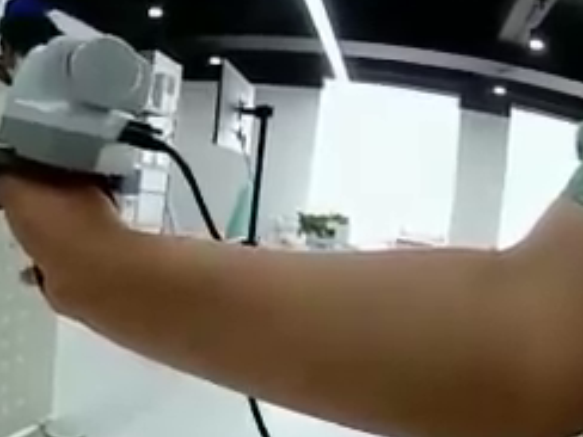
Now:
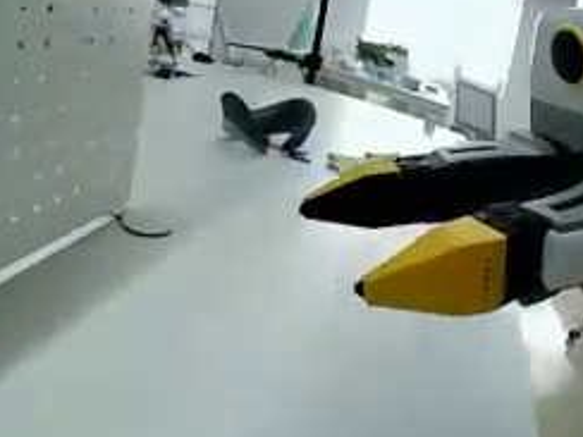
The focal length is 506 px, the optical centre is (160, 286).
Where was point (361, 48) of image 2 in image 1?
[304, 222]
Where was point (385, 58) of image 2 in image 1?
[327, 228]
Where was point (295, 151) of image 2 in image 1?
hidden
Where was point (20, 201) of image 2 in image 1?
out of view
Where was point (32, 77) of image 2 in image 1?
out of view
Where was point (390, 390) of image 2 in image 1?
out of view
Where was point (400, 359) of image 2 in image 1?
out of view
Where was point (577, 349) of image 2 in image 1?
out of view
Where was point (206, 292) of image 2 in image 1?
out of view
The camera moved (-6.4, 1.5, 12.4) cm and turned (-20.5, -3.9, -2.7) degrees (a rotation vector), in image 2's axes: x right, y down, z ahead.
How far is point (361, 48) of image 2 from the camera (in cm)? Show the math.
In image 1: (304, 222)
Lens distortion: too large to triangulate
Estimated depth ≈ 339.9 cm
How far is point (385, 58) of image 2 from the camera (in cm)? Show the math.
In image 1: (327, 228)
Lens distortion: too large to triangulate
Estimated depth ≈ 328.0 cm
